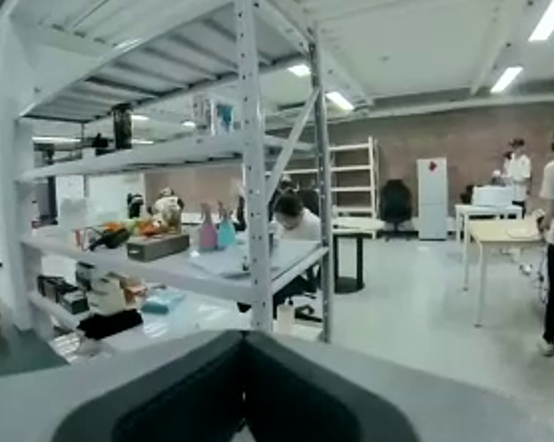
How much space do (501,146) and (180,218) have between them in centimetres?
523.0

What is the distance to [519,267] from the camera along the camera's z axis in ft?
11.100

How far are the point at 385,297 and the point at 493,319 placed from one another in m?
1.069

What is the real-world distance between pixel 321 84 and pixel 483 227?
7.648ft

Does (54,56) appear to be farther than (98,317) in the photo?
Yes

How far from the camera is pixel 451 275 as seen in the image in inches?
137.38

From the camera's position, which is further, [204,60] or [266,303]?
[204,60]

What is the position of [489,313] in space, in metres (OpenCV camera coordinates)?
(1.926, 0.878, 2.468)

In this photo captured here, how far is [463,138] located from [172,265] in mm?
5283

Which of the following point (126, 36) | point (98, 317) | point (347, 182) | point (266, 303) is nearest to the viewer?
point (266, 303)

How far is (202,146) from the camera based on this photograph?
2.657ft

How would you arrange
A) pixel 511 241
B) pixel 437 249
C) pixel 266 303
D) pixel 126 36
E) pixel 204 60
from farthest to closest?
pixel 437 249 → pixel 126 36 → pixel 511 241 → pixel 204 60 → pixel 266 303

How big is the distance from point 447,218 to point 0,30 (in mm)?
6356

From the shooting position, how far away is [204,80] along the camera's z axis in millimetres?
1462

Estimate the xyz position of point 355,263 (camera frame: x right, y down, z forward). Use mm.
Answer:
(1096, 605, 4203)

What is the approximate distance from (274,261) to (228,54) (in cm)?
87.5

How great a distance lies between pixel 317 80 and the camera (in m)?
1.178

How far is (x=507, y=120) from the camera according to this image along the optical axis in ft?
13.802

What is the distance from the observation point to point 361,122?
17.715 ft

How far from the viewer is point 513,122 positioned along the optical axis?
4.151 meters

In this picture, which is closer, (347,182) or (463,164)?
(463,164)

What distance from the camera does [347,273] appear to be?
385.9 cm

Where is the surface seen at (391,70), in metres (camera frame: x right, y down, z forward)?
(1.709, -2.143, 3.954)
